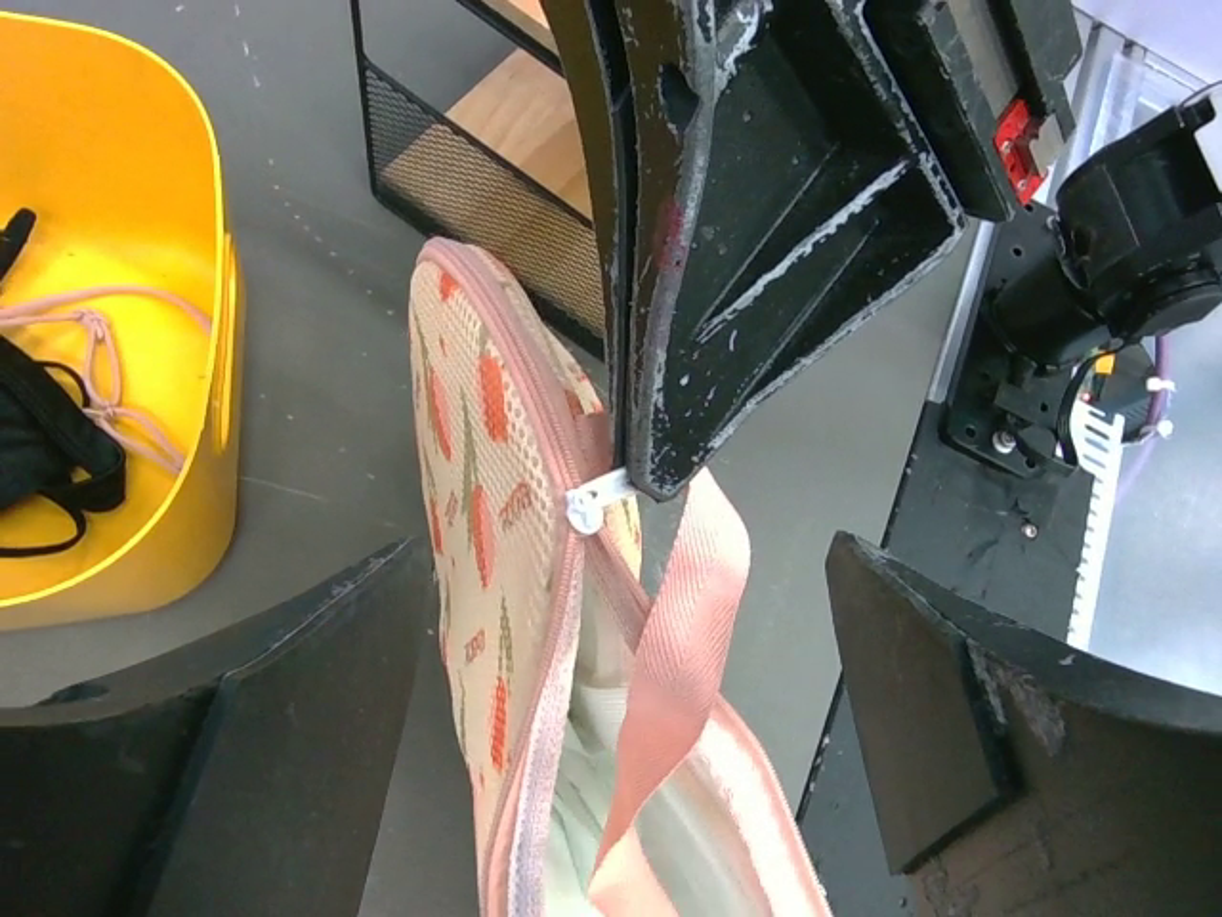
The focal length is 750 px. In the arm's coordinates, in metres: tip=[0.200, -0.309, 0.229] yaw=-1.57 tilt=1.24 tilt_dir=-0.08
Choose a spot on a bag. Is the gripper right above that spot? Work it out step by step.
Bag: pixel (499, 574)
Where the gripper would land: (618, 563)
Error right in the picture ≈ -0.023 m
Error up in the picture ≈ 0.004 m
Picture right, in the arm's axes = (cos(yaw), sin(yaw)) = (cos(-1.57), sin(-1.57)) = (0.001, -1.000)
Picture up, in the arm's axes = (-sin(yaw), cos(yaw)) = (1.000, 0.001)
Move = error right × picture right + error up × picture up = -0.023 × (0.001, -1.000) + 0.004 × (1.000, 0.001) = (0.004, 0.023) m
Goal = tip + move = (0.200, -0.309) + (0.004, 0.023) = (0.204, -0.286) m
Distance to move = √(0.004² + 0.023²) = 0.023 m
Lined up (within 0.02 m)? 0.023 ≥ 0.02, so no
